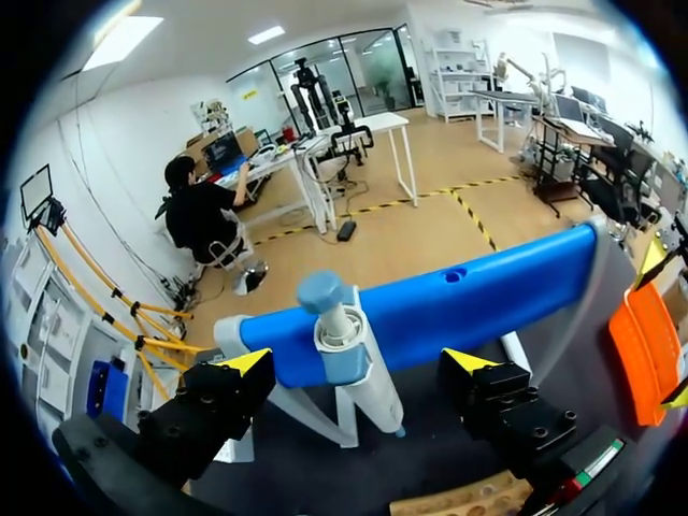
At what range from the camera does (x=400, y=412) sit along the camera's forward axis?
14.9 centimetres

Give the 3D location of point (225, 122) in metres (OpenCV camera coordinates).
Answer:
(-2.489, -2.834, 3.197)

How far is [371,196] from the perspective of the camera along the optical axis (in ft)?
6.91

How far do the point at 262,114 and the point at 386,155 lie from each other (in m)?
3.58

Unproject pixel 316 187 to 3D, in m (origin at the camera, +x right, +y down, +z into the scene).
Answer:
(-0.268, -0.579, 1.539)

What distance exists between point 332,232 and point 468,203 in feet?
3.86

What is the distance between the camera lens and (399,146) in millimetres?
2808

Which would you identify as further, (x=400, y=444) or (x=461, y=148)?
(x=461, y=148)

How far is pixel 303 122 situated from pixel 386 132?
2.32m

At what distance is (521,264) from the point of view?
0.11 meters

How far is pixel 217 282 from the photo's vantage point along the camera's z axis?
1929mm

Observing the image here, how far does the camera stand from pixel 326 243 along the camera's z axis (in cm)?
182.5

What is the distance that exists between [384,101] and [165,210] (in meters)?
5.05

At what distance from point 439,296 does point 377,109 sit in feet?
18.87

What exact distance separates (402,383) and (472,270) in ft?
0.90

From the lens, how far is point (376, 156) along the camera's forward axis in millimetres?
2724

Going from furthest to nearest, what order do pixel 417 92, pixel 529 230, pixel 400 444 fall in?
pixel 417 92
pixel 529 230
pixel 400 444

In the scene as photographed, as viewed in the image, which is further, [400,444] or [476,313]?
[400,444]

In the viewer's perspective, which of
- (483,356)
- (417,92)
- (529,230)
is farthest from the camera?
(417,92)

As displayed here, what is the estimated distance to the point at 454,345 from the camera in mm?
136

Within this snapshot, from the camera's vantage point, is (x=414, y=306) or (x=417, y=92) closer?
(x=414, y=306)

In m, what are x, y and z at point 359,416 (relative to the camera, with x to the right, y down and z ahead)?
(0.008, 0.230, 0.302)

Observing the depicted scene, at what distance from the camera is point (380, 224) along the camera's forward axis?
70.86 inches
